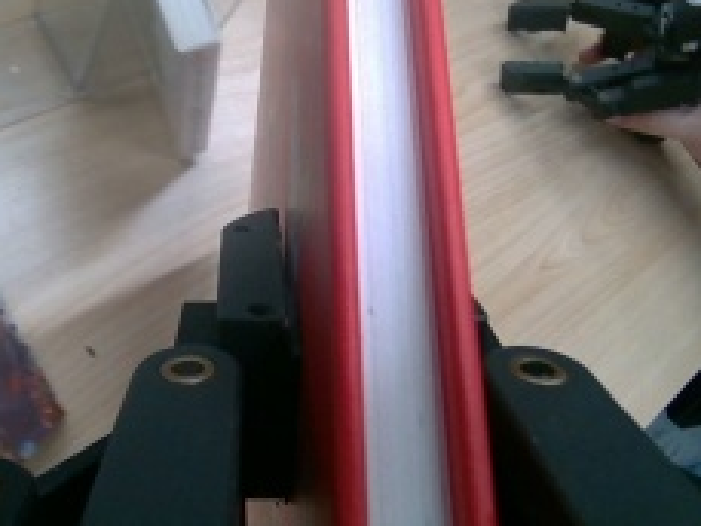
Distance of the spot at (19, 93) from the lens? Roughly is fine. Spell it out. Answer: Thirty centimetres
please estimate depth for the spot at (329, 166)
Roughly is fine. Spell it out. Answer: Eight centimetres
what depth is the spot at (304, 371) at
Roughly is fine. Spell it out. Answer: Eight centimetres
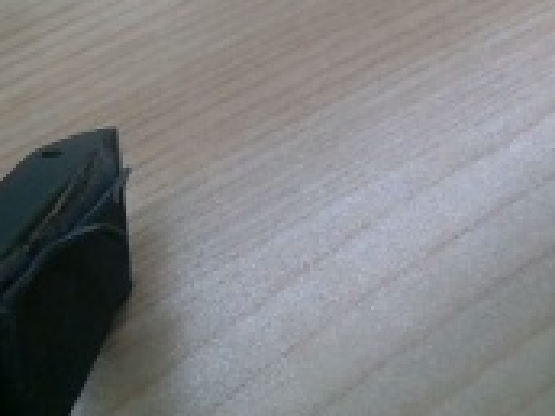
Distance of the spot at (20, 114) from the lens? Roughly is fine. Spell it out. Answer: Twelve centimetres
please estimate depth for the spot at (321, 162)
Roughly is fine. Spell it out. Answer: Eleven centimetres
what depth is the spot at (121, 33) at
Roughly is fine. Spell it out. Answer: Twelve centimetres
